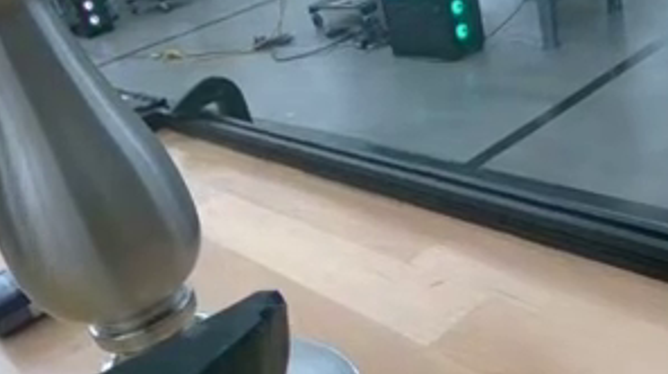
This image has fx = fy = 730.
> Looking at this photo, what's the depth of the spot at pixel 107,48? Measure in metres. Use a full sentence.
The distance between the lens and the spot at pixel 107,48 is 3.70 m.
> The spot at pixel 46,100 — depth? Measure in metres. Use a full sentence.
The estimated depth of the spot at pixel 46,100 from the camera is 0.22 m.
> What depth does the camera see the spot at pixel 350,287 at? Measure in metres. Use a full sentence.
From where the picture was taken, the spot at pixel 350,287 is about 0.42 m away.
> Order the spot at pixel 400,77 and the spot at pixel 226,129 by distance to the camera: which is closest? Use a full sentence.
Between the spot at pixel 400,77 and the spot at pixel 226,129, the one more in the foreground is the spot at pixel 226,129.
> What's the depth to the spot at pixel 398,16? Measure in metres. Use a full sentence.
The distance from the camera to the spot at pixel 398,16 is 3.16 m.
